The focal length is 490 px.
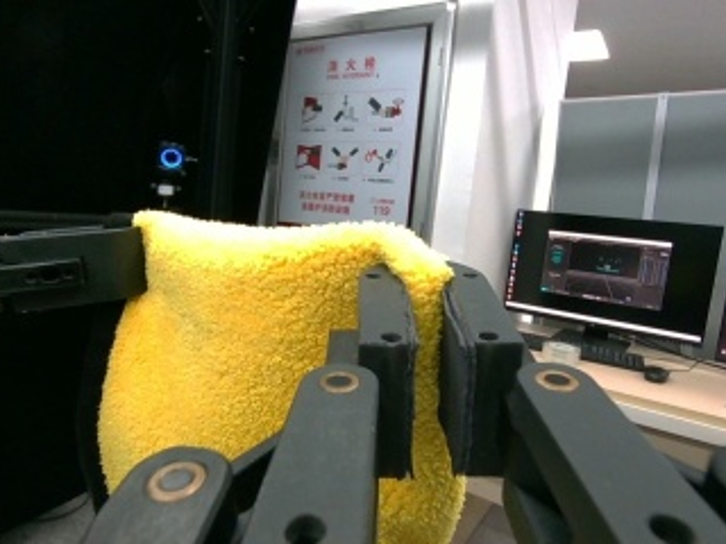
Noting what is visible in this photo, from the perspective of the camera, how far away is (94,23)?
126.2 centimetres

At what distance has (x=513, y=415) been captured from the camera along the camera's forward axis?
0.07 metres

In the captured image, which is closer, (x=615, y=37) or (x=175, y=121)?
(x=175, y=121)

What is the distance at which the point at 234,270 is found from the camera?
0.451 ft

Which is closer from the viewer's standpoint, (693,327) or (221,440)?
(221,440)

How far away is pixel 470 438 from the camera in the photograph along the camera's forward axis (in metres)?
0.08

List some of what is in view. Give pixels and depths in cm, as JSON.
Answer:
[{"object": "towel", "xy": [246, 350], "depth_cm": 13.8}]

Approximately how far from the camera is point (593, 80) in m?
4.21

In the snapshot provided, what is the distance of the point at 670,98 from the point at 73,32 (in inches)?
70.18

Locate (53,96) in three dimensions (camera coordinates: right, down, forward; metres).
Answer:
(-0.760, -0.432, 1.217)

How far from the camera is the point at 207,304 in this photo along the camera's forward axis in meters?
0.15

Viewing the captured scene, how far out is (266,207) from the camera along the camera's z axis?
1.74 m

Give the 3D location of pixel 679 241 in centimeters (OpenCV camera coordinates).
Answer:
(94.3, -9.1, 144.0)

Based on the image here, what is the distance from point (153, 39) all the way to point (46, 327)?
871 mm

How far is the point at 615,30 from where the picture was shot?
341.9 cm

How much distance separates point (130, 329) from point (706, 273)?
1.63 metres

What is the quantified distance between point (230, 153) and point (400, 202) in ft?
1.73

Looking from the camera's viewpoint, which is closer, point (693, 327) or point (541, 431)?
point (541, 431)
